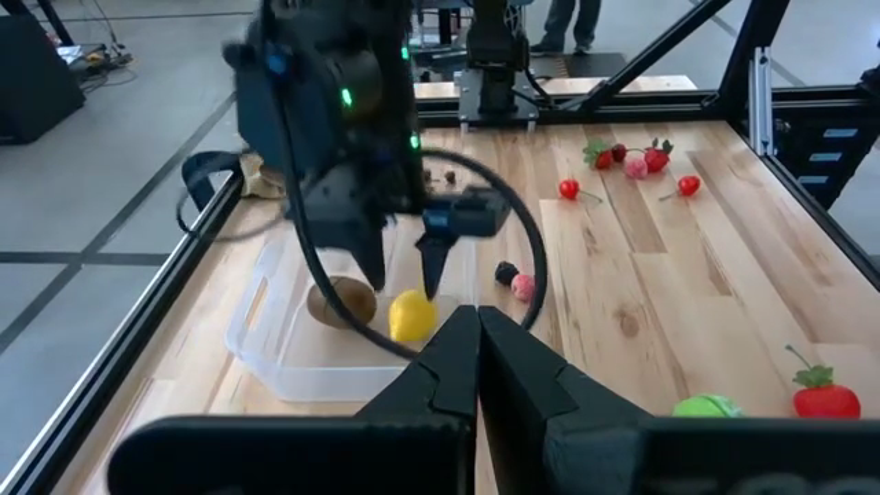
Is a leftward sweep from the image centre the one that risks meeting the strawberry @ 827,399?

no

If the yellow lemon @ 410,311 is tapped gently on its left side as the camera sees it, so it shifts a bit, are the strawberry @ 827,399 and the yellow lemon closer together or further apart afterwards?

closer together

